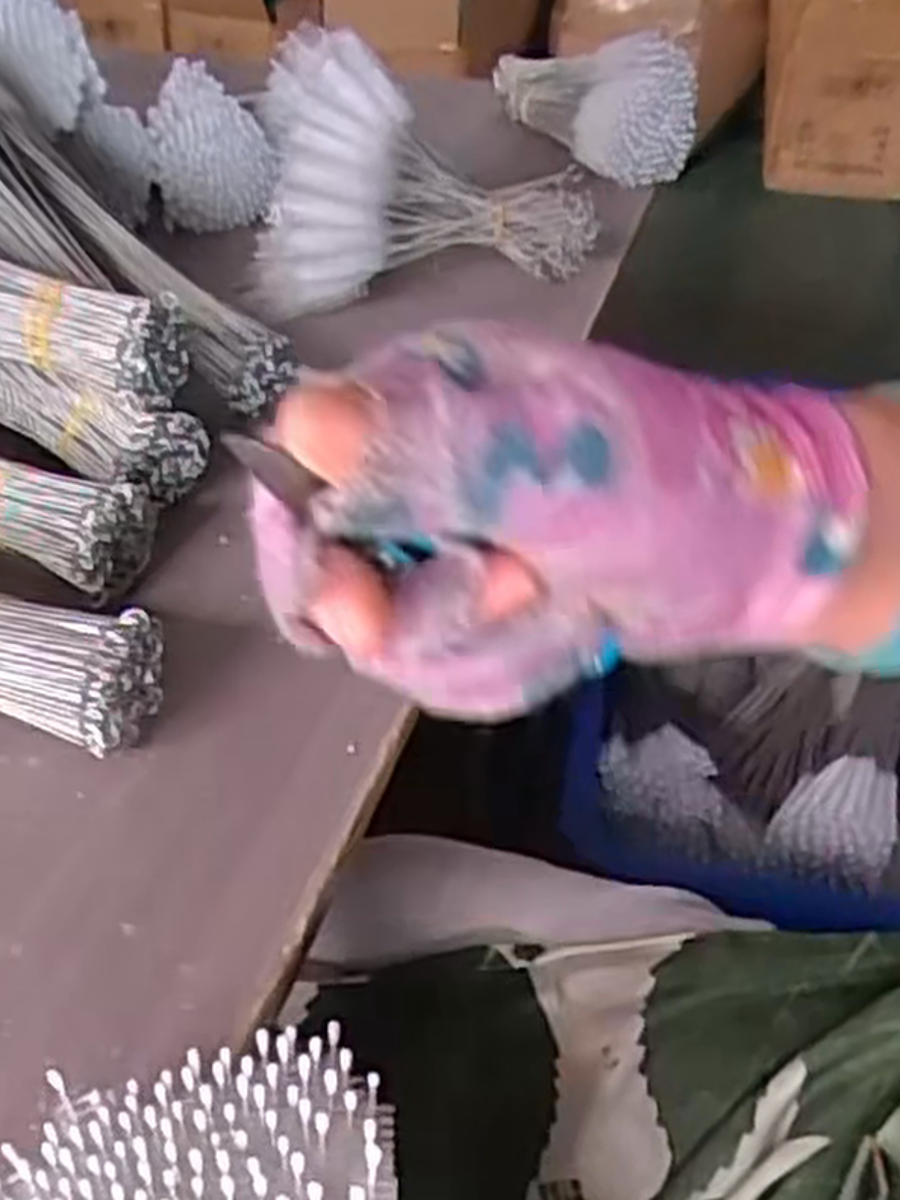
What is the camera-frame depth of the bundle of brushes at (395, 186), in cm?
72.0
